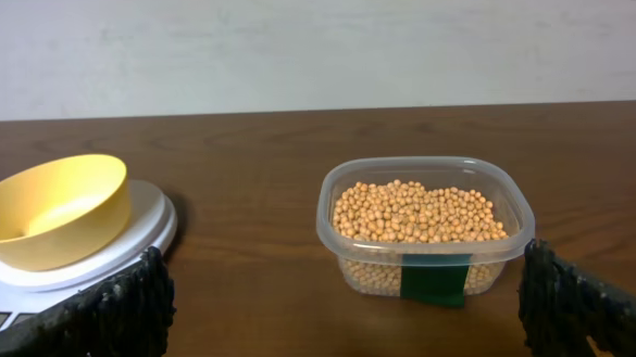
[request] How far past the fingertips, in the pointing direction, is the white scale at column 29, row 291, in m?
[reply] Approximately 0.132m.
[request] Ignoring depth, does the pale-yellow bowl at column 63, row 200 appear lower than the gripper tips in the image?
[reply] No.
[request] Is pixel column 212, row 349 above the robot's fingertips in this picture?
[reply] No.
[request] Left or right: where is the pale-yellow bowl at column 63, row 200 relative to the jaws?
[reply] Left.
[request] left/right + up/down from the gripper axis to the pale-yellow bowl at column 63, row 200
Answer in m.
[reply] Left: 0.266m, then down: 0.103m.
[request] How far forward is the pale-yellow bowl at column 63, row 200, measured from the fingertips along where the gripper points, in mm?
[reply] Approximately 215mm.
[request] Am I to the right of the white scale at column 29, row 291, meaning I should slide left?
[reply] Yes.
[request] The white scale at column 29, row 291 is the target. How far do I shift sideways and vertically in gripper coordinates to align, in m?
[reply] Left: 0.242m, then down: 0.136m.
